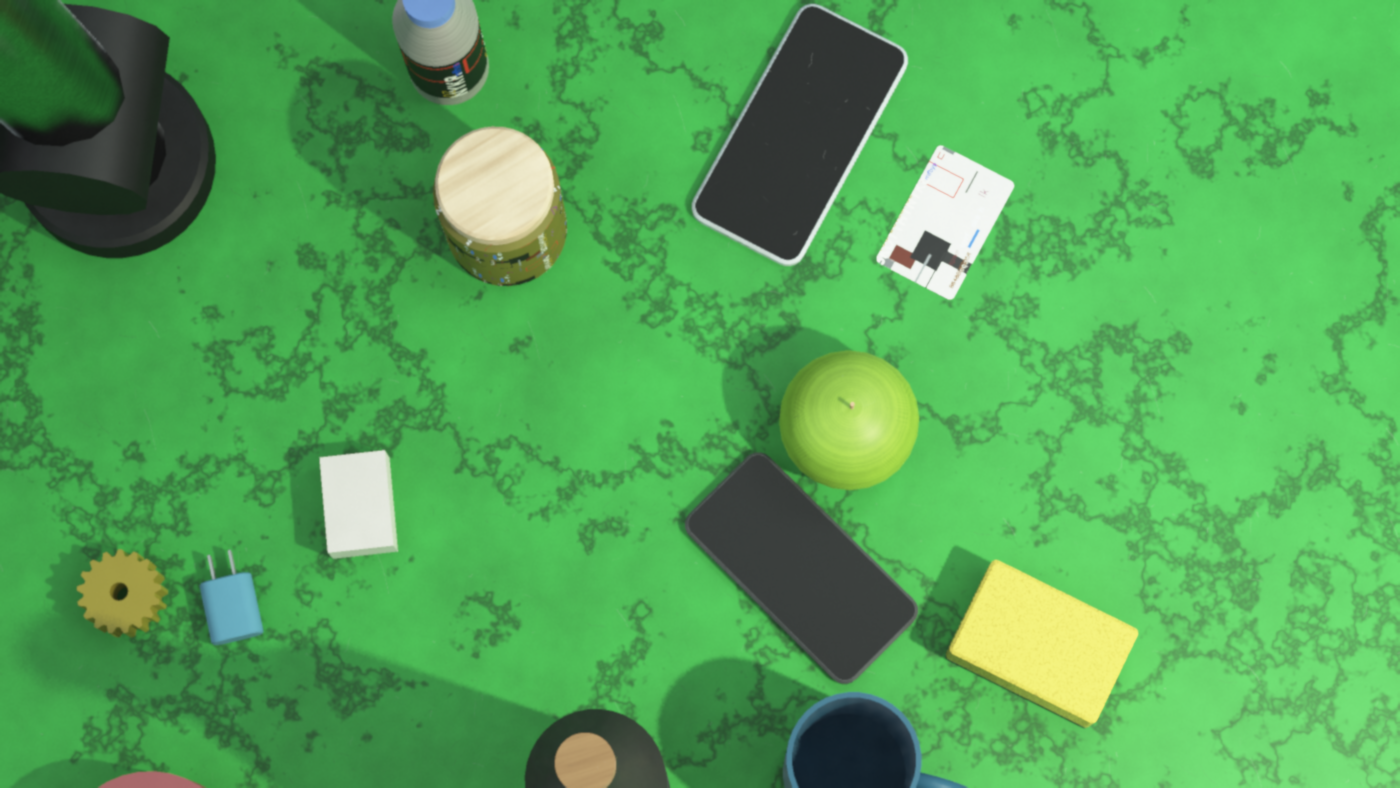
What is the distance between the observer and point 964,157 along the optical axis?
5.996ft

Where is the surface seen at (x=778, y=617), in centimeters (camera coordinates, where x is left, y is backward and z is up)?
(-4.7, -176.3, -13.5)

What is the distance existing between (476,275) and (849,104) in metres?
0.257

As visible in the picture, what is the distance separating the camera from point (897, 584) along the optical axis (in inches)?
69.58

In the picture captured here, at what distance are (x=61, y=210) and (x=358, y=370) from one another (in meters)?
0.204

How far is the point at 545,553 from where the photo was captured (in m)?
1.780

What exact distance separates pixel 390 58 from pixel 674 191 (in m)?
0.200

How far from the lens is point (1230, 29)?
6.050ft

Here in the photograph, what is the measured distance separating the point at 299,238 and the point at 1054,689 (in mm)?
543

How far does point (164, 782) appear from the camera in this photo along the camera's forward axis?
67.19 inches

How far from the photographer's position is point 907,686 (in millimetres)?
1762

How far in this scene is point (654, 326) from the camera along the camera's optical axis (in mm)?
1808

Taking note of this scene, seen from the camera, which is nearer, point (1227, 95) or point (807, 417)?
point (807, 417)

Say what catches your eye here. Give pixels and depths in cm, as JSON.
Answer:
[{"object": "card", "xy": [945, 222], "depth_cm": 181.9}, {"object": "sponge", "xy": [1041, 644], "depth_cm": 172.6}]

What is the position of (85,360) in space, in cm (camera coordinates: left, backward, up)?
(38.1, -180.7, 2.1)

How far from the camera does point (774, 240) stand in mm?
1810
